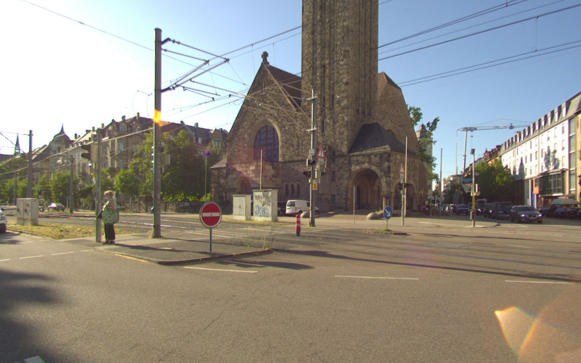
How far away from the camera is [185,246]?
10742 mm

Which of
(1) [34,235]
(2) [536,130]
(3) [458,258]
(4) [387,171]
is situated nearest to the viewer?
(3) [458,258]

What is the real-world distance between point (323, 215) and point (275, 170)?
37.4 ft

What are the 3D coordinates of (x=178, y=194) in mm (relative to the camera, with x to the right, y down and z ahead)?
(-17180, 1925, 57286)

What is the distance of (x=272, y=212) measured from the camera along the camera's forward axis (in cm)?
2449

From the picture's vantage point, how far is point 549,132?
234ft

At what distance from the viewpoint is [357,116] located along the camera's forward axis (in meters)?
45.0

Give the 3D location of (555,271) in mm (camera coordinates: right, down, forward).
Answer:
(5127, 1700, 7323)

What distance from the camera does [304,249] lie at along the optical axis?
1071 centimetres

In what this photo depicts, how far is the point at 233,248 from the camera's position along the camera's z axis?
407 inches

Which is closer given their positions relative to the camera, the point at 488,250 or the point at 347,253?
the point at 347,253

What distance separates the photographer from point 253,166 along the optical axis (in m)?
48.5

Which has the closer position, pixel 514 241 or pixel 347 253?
pixel 347 253

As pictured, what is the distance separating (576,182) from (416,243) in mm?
61697

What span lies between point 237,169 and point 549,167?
2331 inches

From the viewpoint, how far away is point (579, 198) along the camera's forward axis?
192ft

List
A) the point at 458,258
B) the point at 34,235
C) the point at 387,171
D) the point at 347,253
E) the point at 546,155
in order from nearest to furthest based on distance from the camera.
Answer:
the point at 458,258 < the point at 347,253 < the point at 34,235 < the point at 387,171 < the point at 546,155

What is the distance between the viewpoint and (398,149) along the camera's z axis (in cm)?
4215

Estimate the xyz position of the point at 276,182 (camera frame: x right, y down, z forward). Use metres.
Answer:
(-1.85, 0.11, 49.39)

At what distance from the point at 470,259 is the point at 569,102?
7126cm

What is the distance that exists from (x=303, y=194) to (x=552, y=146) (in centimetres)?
5196

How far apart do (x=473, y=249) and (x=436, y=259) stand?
284 centimetres

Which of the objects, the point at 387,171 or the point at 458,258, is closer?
the point at 458,258
